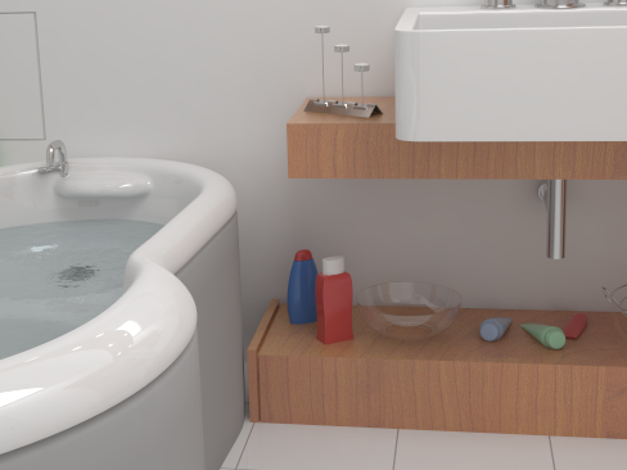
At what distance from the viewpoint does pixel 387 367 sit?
8.53 feet

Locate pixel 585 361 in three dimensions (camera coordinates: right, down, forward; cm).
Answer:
(59, 28, 257)

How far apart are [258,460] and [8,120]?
113cm

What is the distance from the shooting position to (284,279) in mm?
2956

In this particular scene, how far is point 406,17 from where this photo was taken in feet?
8.14

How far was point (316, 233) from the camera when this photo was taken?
9.55 feet

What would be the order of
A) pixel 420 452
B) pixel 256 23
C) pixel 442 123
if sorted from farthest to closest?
pixel 256 23, pixel 420 452, pixel 442 123

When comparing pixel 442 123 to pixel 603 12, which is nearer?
pixel 442 123

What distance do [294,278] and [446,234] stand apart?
1.31 feet

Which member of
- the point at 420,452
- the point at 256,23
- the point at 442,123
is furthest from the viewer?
the point at 256,23

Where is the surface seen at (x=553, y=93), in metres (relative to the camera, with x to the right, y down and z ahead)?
(0.46, -0.27, 2.20)

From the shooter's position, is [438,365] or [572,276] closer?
[438,365]

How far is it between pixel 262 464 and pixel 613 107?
1043 mm

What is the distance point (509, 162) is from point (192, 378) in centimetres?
108

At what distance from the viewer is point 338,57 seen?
2.78 m

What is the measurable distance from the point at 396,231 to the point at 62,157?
0.86m

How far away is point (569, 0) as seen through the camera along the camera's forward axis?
2.57m

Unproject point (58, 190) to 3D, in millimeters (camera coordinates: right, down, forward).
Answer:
(-631, -109, 2784)

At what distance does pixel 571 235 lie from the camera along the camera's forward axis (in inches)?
111

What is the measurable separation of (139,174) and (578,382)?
3.73ft

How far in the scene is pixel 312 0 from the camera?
2.75 meters

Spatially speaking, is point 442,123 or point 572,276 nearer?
point 442,123

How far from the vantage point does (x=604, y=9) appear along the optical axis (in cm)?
254
